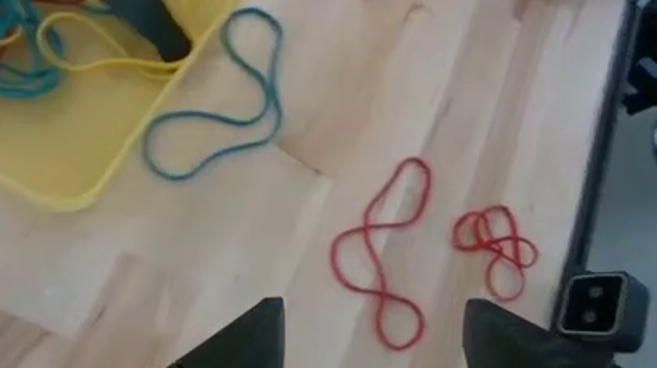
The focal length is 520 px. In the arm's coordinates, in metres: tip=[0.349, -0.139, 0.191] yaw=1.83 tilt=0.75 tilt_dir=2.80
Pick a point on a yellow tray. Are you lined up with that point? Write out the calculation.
Yellow tray: pixel (53, 140)
Spot straight below the gripper: (185, 345)
Gap right in the image ≈ -0.071 m
Gap up in the image ≈ 0.099 m
Image right, in the arm's axes = (cos(yaw), sin(yaw)) = (cos(1.83), sin(1.83)) = (-0.256, 0.967)
Image up, in the arm's axes = (-sin(yaw), cos(yaw)) = (-0.967, -0.256)
Move = gap right × image right + gap up × image up = -0.071 × (-0.256, 0.967) + 0.099 × (-0.967, -0.256) = (-0.078, -0.094) m
Goal = tip + move = (0.349, -0.139) + (-0.078, -0.094) = (0.271, -0.233) m
Length of the move = √((-0.078)² + (-0.094)²) = 0.122 m
Lined up (within 0.02 m)? 0.122 ≥ 0.02, so no
